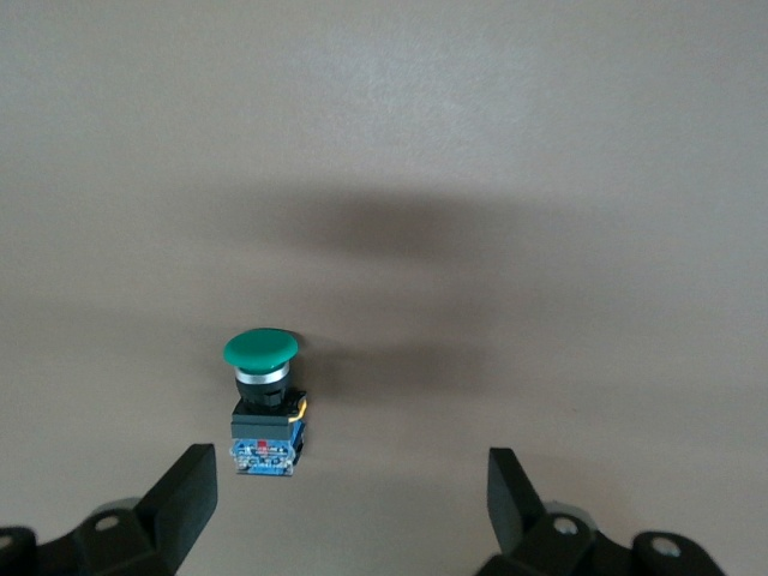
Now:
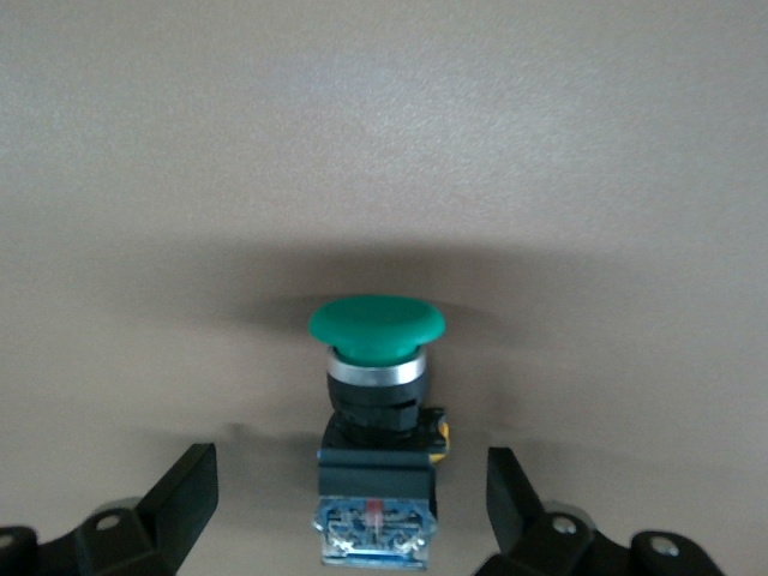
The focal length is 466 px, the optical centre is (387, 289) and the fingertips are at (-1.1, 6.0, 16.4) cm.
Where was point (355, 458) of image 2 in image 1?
[250, 419]
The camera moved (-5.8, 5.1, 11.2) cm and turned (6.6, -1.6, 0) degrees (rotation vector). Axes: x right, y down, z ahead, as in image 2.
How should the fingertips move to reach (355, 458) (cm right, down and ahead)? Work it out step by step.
Same point in image 1: (250, 419)
Lens distortion: small
With the camera's turn undone = (250, 419) rotated by (-6.6, 1.6, 0) degrees = (259, 478)
Parallax in x = 259 − 355 = -96 px
Pixels from centre = 259 − 387 = -128 px
Depth = (focal length × move right − pixels from centre × move ahead) / parallax = (466 × (-5.8) − (-128) × 11.2) / (-96) = (-2702.8 − (-1433.6)) / (-96) = -1269.2 / (-96) = 13.2 cm
Right of the camera = (x − centre x) × depth / focal length = (355 − 387) × 13.2 / 466 = -0.9 cm
Down from the camera = (y − centre y) × depth / focal length = (458 − 289) × 13.2 / 466 = 4.8 cm
Offset = (right, down, depth) − fingertips = (-0.9, 4.8, 13.2) − (-1.1, 6.0, 16.4) = (0.2, -1.2, -3.2) cm
Would the fingertips close on that exact spot? maybe
